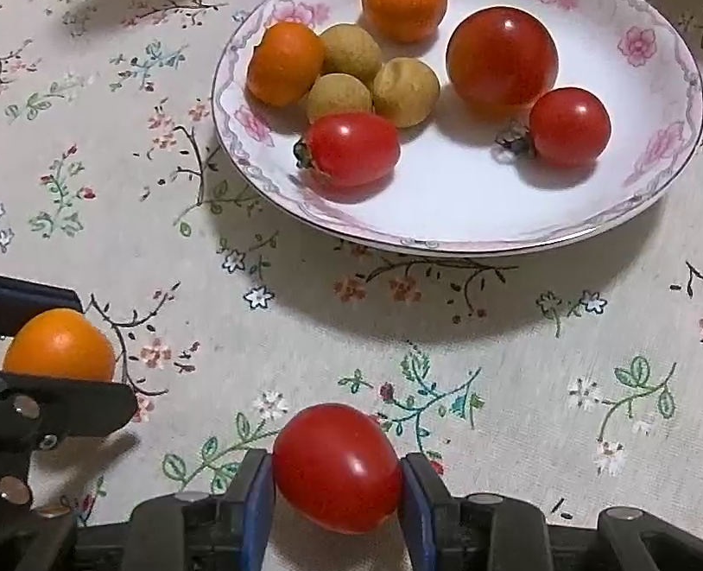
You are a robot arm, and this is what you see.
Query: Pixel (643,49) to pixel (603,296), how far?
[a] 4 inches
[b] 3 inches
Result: a
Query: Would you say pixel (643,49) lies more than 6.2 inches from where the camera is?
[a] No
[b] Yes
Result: b
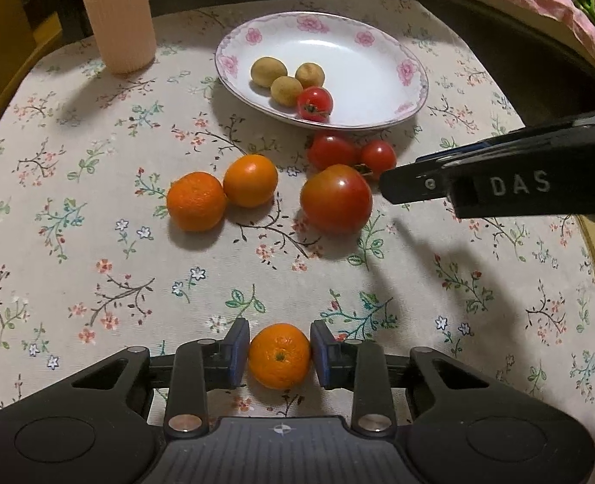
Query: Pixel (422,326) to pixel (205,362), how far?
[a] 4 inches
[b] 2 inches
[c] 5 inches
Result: c
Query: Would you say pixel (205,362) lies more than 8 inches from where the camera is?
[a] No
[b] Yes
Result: a
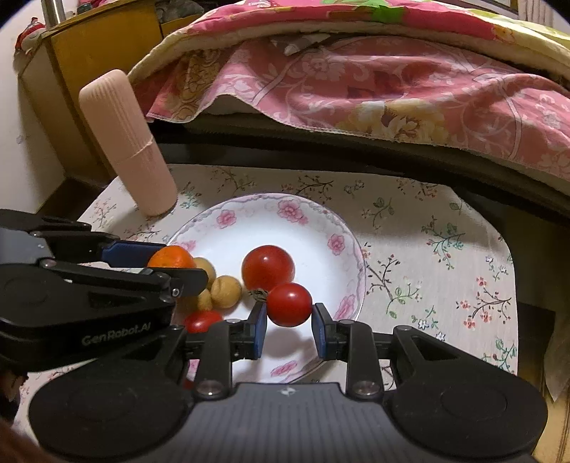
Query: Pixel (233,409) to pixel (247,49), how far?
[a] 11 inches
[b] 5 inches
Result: a
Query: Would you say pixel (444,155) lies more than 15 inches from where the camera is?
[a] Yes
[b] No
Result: b
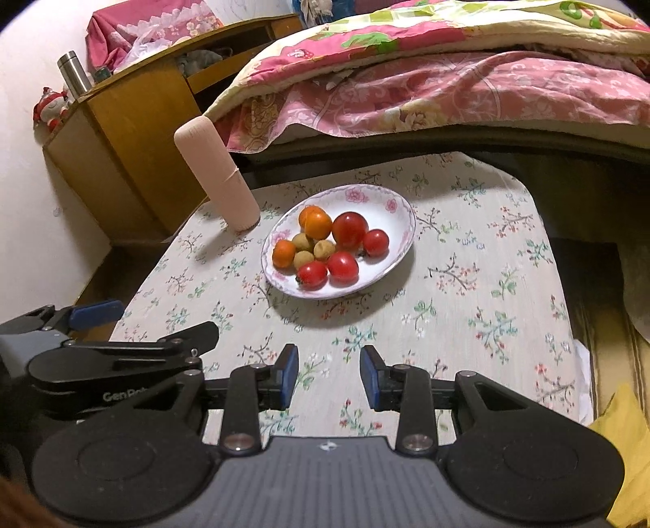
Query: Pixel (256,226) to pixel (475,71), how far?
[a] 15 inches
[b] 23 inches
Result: a
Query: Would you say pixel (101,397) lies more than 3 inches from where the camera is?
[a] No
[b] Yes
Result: b
